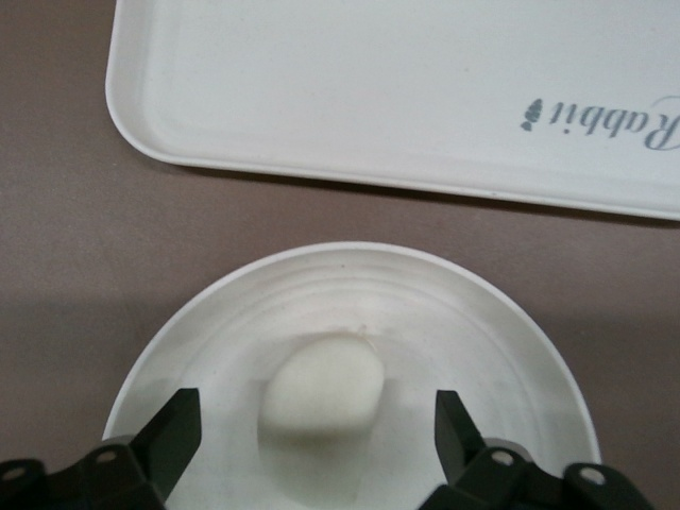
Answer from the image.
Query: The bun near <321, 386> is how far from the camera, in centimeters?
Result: 17.3 cm.
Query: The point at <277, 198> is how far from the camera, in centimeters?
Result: 18.7 cm.
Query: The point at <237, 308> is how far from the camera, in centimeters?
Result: 16.9 cm.
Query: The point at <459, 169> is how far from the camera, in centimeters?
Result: 18.7 cm.
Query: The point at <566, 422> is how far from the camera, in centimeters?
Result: 16.6 cm.
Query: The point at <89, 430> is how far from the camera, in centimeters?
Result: 17.9 cm.
